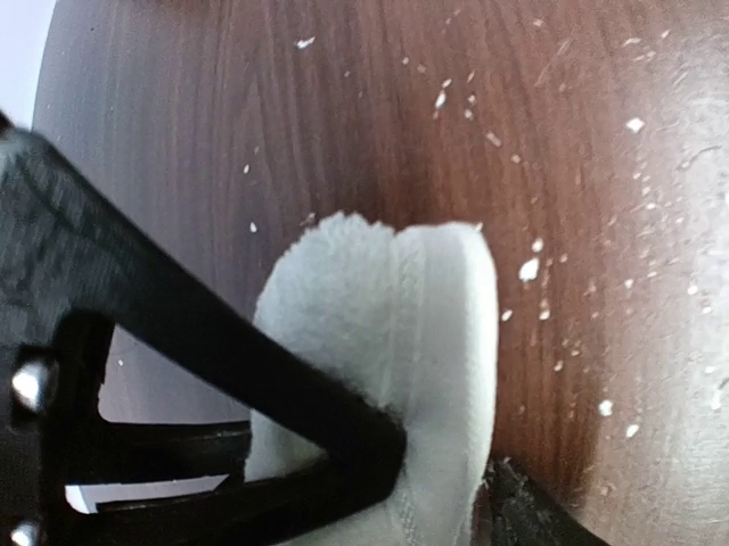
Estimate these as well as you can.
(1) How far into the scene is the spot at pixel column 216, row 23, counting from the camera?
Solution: 0.131 metres
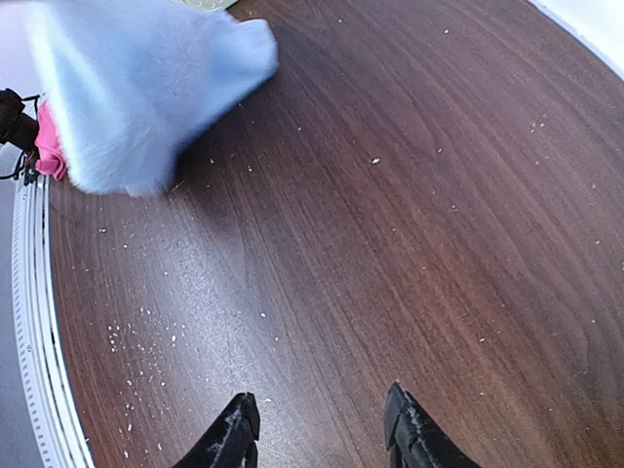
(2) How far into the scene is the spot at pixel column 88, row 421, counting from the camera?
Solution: 0.261 metres
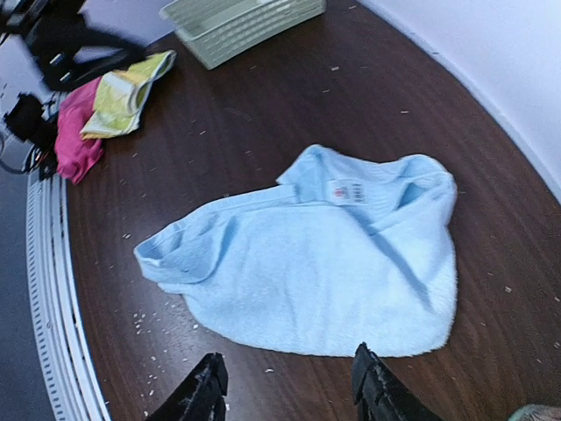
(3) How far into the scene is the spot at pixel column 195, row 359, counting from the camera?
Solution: 0.310 metres
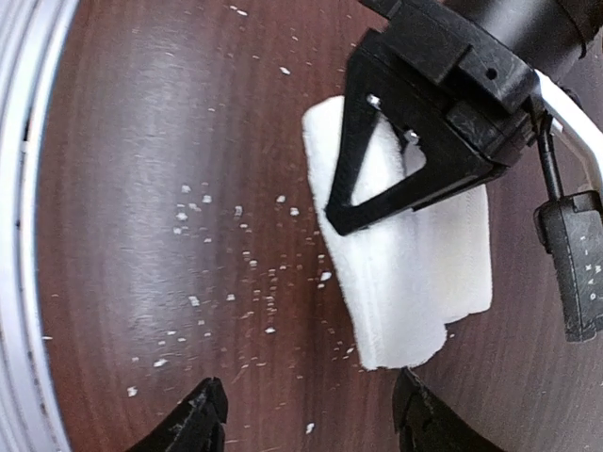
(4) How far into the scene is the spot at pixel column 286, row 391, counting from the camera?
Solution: 0.176 metres
